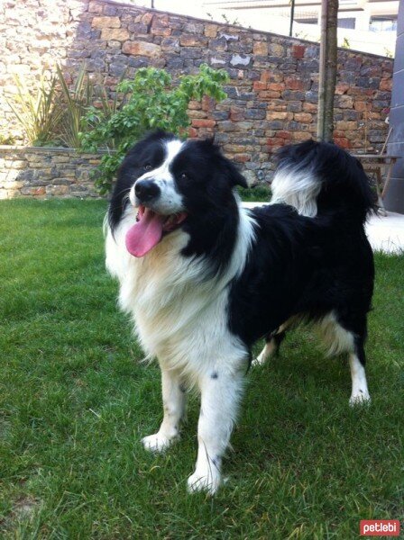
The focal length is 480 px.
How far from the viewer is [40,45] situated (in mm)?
8539

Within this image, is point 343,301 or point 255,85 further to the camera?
point 255,85

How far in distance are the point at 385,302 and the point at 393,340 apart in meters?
0.68

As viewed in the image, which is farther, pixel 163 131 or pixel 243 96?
pixel 243 96

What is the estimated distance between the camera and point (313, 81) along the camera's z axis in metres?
9.68

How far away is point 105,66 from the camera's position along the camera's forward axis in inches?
349

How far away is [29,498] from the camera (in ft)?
5.86

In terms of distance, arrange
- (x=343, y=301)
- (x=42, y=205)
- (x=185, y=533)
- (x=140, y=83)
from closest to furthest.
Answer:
1. (x=185, y=533)
2. (x=343, y=301)
3. (x=140, y=83)
4. (x=42, y=205)

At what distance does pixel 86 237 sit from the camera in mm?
5578

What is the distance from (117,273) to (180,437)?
0.81 metres

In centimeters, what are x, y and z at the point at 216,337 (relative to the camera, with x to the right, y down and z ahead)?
(6, 27, 189)

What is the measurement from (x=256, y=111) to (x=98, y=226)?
4870 millimetres

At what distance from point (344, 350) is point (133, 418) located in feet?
3.92

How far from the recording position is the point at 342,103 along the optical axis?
9898 mm

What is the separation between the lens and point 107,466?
192cm

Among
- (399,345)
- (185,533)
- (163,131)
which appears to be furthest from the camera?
(399,345)

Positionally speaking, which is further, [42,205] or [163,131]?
[42,205]

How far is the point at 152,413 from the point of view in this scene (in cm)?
239

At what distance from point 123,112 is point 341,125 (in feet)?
18.7

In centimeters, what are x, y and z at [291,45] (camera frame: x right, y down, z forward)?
(175, -438, 945)

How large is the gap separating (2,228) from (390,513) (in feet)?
17.4

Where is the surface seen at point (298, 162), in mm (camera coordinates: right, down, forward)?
(499, -560, 2520)

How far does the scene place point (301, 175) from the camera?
2.45 metres
